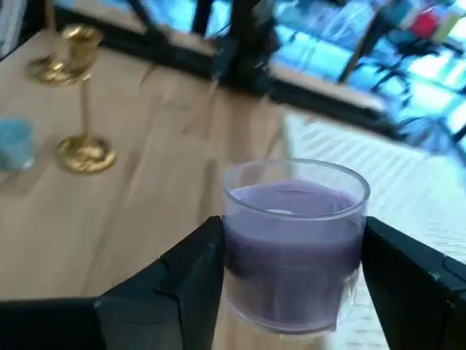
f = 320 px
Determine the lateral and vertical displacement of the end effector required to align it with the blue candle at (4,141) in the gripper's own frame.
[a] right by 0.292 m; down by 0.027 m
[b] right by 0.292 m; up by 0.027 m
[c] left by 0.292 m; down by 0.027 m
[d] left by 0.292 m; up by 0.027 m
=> [c]
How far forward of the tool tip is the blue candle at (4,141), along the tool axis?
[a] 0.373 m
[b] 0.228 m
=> [b]
